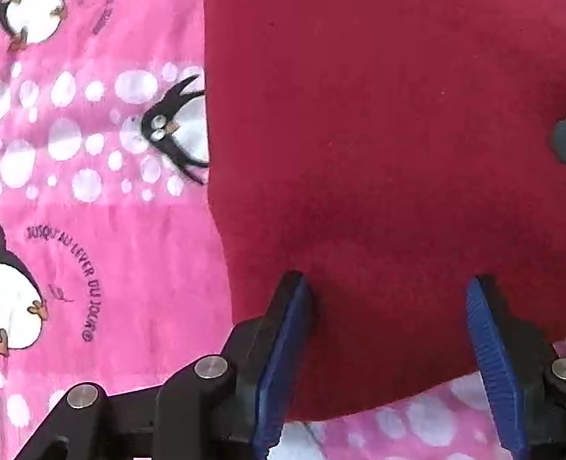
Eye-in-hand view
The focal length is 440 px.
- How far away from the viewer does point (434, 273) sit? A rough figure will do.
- 12 centimeters
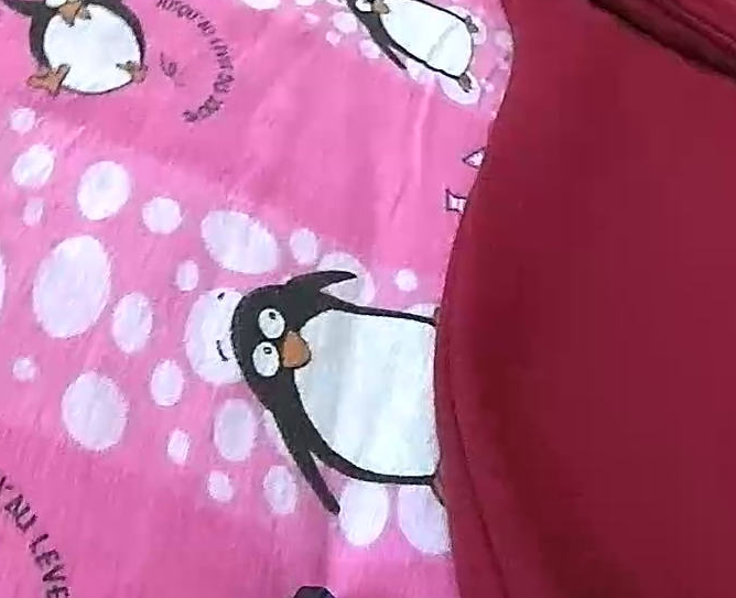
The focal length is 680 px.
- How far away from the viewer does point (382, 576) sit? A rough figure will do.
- 12 centimeters
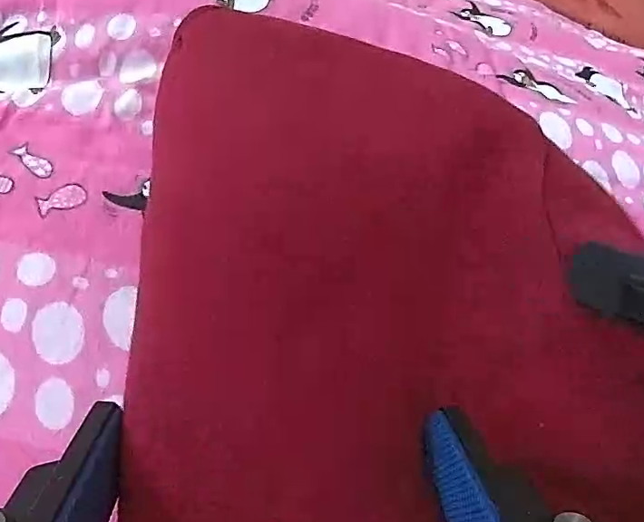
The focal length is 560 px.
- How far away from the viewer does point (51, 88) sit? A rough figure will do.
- 22 centimeters
